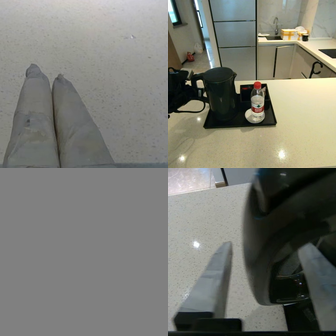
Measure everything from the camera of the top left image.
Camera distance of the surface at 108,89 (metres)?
0.453 m
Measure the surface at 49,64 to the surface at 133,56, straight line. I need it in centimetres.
15.7 cm
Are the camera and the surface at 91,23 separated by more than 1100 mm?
no
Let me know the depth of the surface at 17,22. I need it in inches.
22.8 in
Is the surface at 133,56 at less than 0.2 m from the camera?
no
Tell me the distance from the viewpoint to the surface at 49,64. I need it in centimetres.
47.9 cm
